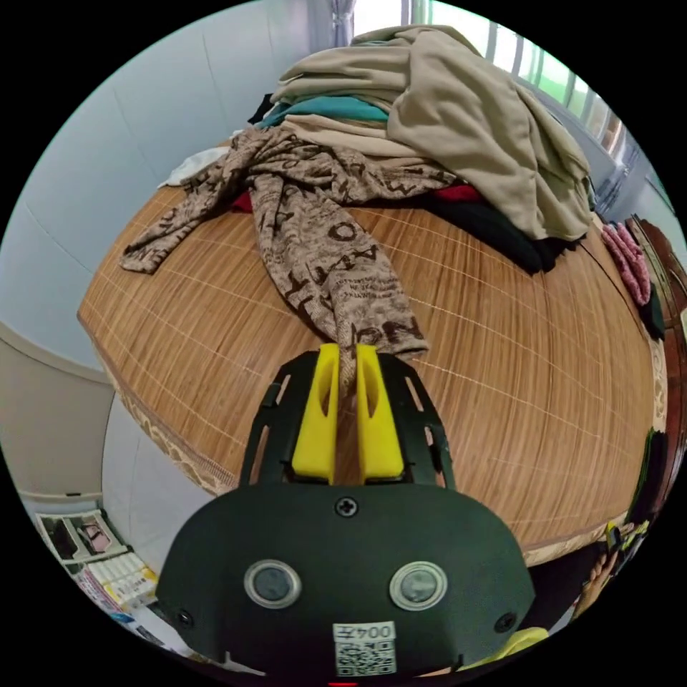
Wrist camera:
[INFO] the point at (x=394, y=208) range from camera: 0.253 metres.
[INFO] the point at (x=305, y=325) depth value: 0.187 metres.
[INFO] 3D dist the point at (x=305, y=325) to the point at (x=394, y=208): 0.228 metres.
